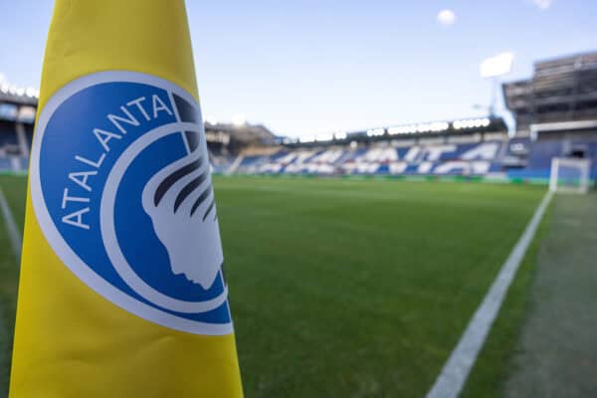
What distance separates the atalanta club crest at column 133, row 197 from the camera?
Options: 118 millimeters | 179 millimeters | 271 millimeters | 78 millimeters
271 millimeters
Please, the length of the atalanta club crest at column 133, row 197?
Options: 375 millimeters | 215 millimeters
215 millimeters
